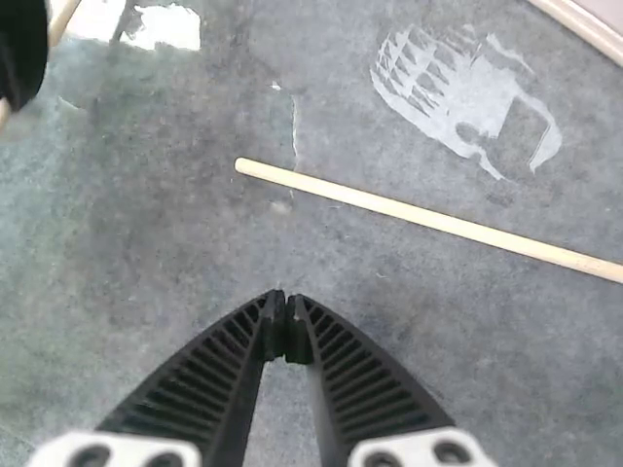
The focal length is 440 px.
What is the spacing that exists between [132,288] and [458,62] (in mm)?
153

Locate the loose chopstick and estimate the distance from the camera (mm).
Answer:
[418, 218], 162 mm

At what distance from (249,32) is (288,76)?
0.088 feet

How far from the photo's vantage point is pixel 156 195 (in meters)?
0.18

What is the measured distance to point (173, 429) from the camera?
0.08 m

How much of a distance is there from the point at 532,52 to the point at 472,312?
3.99 inches

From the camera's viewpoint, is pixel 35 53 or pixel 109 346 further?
pixel 109 346

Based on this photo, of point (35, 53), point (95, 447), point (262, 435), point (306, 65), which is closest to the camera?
point (95, 447)

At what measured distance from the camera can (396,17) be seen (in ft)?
0.58

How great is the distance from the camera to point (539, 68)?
167 mm

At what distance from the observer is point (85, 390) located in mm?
166

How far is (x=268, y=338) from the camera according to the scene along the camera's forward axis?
0.12 meters

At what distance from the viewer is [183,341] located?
0.541 ft

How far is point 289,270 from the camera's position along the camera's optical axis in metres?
0.16

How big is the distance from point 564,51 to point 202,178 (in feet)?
0.48

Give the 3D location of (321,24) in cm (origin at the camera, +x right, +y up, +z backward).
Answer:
(0.6, 8.3, -18.2)

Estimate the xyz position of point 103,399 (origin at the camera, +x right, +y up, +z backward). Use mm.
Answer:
(-75, -64, -165)
